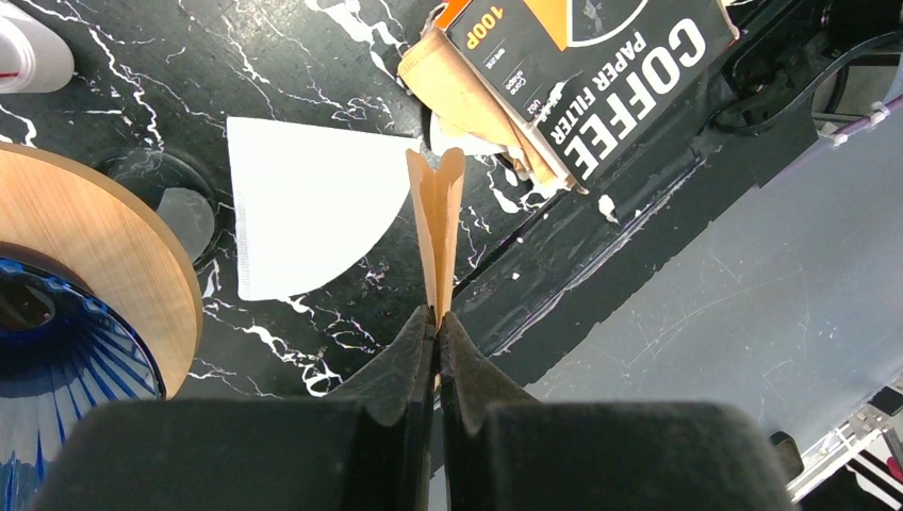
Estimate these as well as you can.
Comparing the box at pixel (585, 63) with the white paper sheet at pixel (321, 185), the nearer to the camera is the box.
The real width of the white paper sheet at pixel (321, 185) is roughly 10.0 cm.
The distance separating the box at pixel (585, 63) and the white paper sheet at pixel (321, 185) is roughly 17.8 cm.
